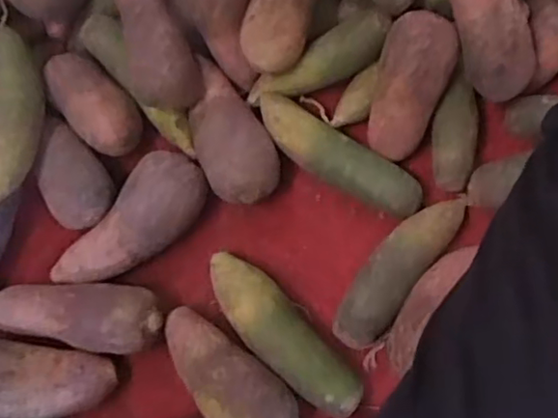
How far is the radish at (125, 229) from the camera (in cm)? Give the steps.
Opposite edges: (183, 154), (76, 283)
Physical span ≈ 17.6 cm
Span in the image = sqrt((183 - 76)^2 + (283 - 154)^2) = 168 px
Focal length ≈ 620 px
Depth = focal length * physical span / span in the image = 620 * 17.6 / 168 = 65.0 cm
